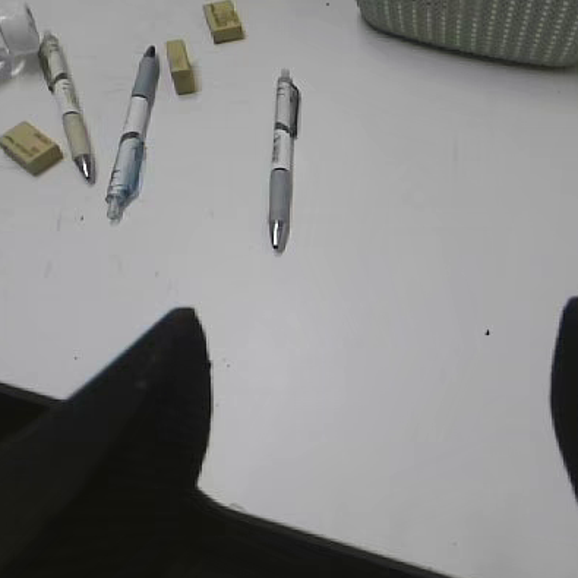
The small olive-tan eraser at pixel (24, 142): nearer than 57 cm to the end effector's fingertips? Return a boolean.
true
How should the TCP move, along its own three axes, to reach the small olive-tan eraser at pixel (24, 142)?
21.1 cm left, 7.3 cm down, 31.6 cm forward
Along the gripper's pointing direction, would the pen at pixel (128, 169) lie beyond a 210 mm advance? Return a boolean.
true
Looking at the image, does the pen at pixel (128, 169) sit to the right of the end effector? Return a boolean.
false
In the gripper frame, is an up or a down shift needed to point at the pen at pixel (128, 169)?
down
